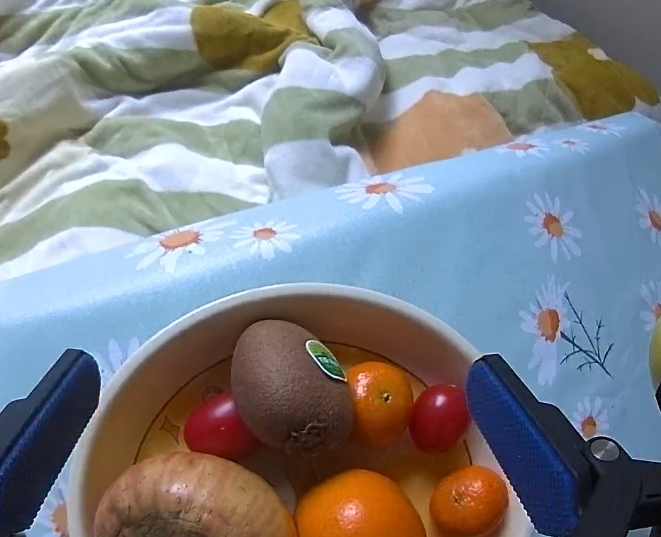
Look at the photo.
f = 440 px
Which sits in front relative to the camera, the spot at pixel column 433, row 355 or the spot at pixel column 240, row 158? Answer in a sentence. It's the spot at pixel column 433, row 355.
Report the depth value at the spot at pixel column 603, row 179. Use cm. Answer in a sentence. The camera is 32.3 centimeters from the spot at pixel column 603, row 179.
Need depth of the spot at pixel column 1, row 301 from the camera. Use cm. Tell me briefly. Looks like 19.5 centimeters.
the spot at pixel column 462, row 221 vs the spot at pixel column 3, row 385, which is further away
Answer in a sentence. It's the spot at pixel column 462, row 221.
What is the depth value of the spot at pixel column 21, row 360? Use cm. Tell me briefly. 17.8 centimeters or so.
How much is the distance from the spot at pixel column 240, row 158 to the spot at pixel column 3, row 385? Use cm. Answer in a sentence. It's about 35.0 centimeters.
How far apart, point to point, are the spot at pixel column 603, row 179 and the spot at pixel column 21, row 360? Use cm. Tell me briefly. Close to 43.9 centimeters.
